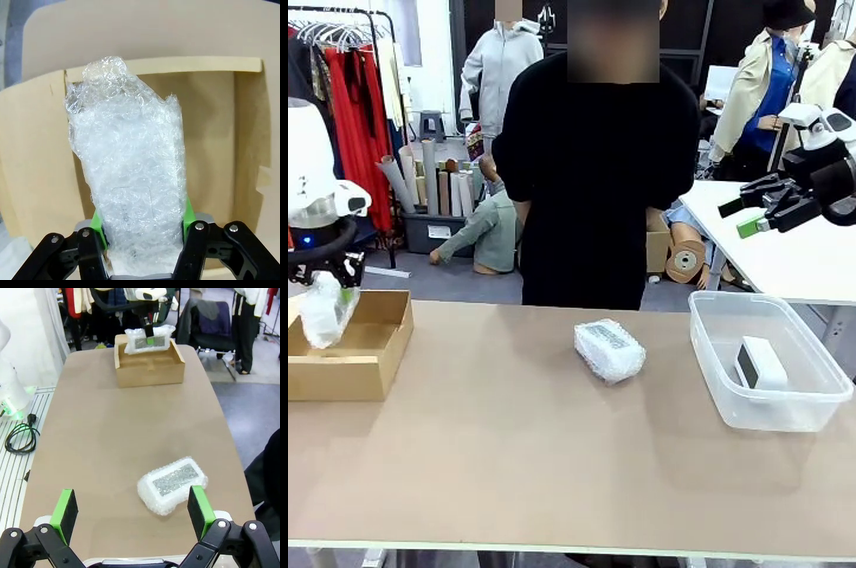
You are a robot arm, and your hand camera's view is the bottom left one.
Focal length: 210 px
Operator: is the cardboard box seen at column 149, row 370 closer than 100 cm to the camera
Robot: yes
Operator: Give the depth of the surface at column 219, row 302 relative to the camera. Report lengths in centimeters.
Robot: Roughly 193.9 cm.
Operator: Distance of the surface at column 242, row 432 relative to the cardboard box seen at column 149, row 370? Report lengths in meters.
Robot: Somewhere around 1.389 m.
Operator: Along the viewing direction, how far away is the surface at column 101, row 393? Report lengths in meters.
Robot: Looks like 0.745 m.
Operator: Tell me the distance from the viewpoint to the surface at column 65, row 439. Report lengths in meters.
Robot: The surface at column 65, row 439 sits about 0.617 m away.
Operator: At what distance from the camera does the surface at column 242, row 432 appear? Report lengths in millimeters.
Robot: About 1756 mm.
